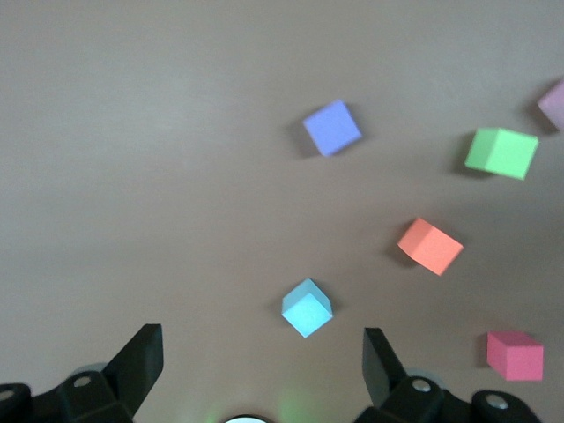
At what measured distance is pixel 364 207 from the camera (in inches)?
22.78

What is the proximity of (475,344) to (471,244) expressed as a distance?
200mm

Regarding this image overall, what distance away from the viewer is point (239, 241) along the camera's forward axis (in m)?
0.597

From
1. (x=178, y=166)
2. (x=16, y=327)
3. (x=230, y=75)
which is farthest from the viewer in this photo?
(x=16, y=327)

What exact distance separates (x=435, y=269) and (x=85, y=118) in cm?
61.1

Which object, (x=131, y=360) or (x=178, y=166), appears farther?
(x=178, y=166)

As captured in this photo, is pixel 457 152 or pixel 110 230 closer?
pixel 457 152

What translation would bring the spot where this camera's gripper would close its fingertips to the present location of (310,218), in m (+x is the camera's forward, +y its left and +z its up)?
(0.420, -0.054, 0.057)

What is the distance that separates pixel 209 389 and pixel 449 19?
2.528 feet

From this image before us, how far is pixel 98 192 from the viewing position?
580mm

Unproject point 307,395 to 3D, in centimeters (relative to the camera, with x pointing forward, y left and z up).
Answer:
(67.2, -4.6, -35.6)

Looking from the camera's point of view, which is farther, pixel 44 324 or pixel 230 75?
pixel 44 324

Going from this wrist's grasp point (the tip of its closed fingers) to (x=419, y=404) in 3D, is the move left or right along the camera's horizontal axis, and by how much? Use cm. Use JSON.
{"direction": "right", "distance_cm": 4.9}

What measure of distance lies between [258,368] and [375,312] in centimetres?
25.1

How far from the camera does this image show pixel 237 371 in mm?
662

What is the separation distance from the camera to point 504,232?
0.584 m

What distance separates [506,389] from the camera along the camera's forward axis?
659 millimetres

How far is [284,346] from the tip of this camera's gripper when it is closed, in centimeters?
51.7

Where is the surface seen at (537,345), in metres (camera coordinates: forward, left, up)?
(0.577, -0.430, -0.223)

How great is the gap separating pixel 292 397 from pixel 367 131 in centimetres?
52.4

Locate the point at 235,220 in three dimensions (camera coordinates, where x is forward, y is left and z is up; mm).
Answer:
(588, 84, -9)

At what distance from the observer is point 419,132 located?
0.547 meters

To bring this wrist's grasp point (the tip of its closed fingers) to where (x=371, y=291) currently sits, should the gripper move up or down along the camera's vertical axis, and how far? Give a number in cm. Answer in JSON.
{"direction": "down", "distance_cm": 7.5}

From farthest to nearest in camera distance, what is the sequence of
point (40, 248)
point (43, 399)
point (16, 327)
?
point (16, 327), point (40, 248), point (43, 399)

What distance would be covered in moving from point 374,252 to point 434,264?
0.103 m

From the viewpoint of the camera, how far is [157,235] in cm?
59.7

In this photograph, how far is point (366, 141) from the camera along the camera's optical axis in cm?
55.2
